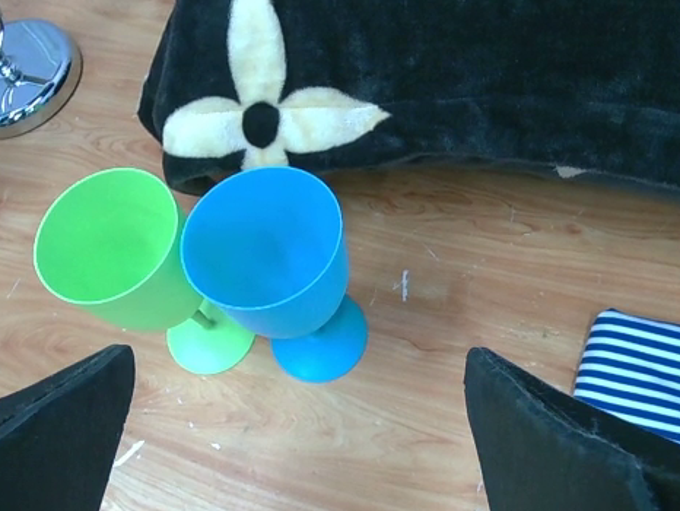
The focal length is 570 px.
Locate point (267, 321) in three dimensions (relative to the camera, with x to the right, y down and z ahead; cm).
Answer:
(-3.7, 3.4, 28.7)

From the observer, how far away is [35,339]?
0.470 m

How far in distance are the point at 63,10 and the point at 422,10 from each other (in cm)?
50.8

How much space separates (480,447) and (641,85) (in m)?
0.247

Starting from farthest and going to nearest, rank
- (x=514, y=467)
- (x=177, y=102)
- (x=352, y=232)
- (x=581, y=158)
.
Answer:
1. (x=352, y=232)
2. (x=177, y=102)
3. (x=581, y=158)
4. (x=514, y=467)

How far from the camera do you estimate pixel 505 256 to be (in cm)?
44.3

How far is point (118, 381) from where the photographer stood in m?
0.135

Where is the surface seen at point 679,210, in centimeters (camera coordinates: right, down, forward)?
(25.8, -3.3, 43.9)

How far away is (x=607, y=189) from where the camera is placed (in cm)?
45.5

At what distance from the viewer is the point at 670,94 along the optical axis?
0.300m

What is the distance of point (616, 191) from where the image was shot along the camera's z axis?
45.3cm

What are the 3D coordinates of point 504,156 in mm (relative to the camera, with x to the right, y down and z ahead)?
(96, -57, 339)

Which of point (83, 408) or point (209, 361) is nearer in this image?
point (83, 408)

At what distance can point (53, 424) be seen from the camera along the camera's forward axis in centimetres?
10.1

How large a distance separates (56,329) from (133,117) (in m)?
0.221

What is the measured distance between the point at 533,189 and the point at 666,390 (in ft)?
0.589

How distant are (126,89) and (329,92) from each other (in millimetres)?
317

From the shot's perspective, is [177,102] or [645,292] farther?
[645,292]

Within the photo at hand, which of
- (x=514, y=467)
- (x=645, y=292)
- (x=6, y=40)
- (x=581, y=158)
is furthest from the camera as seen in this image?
(x=6, y=40)

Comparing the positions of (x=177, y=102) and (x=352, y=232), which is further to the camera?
(x=352, y=232)

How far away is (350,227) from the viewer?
0.474 meters

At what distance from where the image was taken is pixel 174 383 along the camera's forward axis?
0.436 metres

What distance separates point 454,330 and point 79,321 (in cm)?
31.1
